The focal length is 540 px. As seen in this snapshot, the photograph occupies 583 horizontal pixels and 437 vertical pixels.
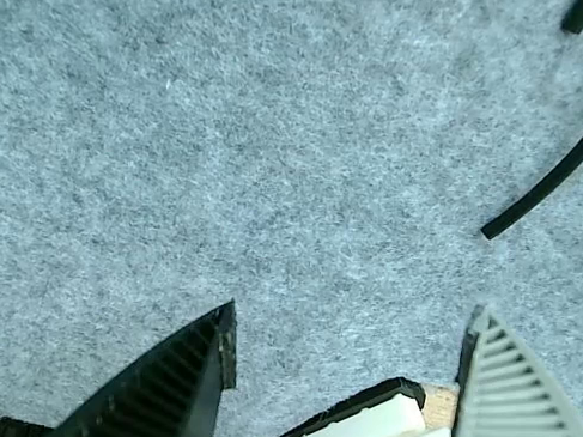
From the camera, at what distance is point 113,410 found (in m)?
0.091

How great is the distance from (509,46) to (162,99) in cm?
10.1

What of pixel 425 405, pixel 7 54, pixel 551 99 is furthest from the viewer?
pixel 425 405

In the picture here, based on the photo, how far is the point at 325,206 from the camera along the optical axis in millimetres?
180

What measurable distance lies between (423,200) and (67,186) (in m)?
0.115

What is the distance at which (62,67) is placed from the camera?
0.496ft

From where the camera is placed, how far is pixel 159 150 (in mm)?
166

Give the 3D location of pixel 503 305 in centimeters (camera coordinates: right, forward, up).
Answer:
(8.0, 20.9, -3.3)

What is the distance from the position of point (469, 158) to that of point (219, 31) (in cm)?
8.7

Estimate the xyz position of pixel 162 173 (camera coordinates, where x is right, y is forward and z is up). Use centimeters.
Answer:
(-4.1, 16.9, 1.4)

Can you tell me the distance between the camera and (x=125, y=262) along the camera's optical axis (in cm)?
18.4

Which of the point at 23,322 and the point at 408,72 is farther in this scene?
the point at 23,322

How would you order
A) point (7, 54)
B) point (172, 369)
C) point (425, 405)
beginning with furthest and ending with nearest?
point (425, 405) → point (7, 54) → point (172, 369)

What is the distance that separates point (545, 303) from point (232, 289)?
11.9 cm

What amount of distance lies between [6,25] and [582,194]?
0.184 metres

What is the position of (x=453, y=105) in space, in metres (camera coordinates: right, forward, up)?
(0.049, 0.168, 0.034)

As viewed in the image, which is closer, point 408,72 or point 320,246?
point 408,72

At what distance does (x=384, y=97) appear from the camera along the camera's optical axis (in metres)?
0.164

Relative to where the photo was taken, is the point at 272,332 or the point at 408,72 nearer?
the point at 408,72

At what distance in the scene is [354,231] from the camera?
0.608ft

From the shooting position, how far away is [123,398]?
0.094 metres

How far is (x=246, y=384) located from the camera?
0.212 metres

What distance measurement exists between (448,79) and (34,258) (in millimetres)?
145
